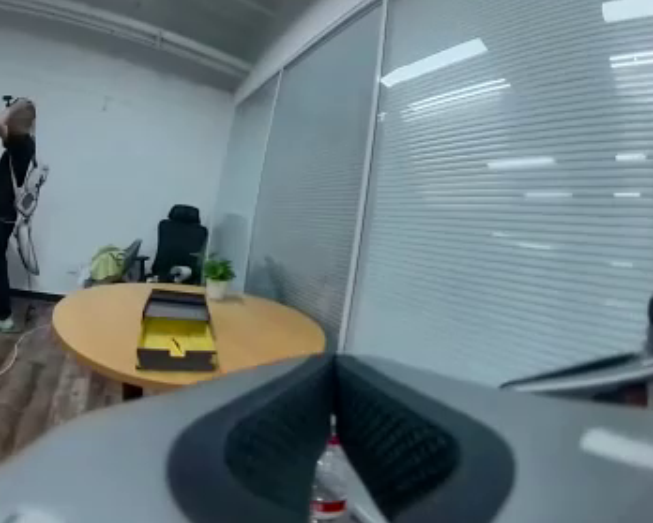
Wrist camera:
Question: How far off is the box @ (175, 342) from whoever took this picture?
[A] 17.1cm
[B] 45.7cm
[C] 27.9cm
[D] 74.9cm
Answer: D

Question: depth of the surface at (340, 192)
[A] 76.2cm
[B] 123.0cm
[C] 198.5cm
Answer: B

Question: Please report the distance between the lens and the surface at (522, 72).
[A] 34.6cm
[B] 19.1cm
[C] 62.5cm
Answer: C

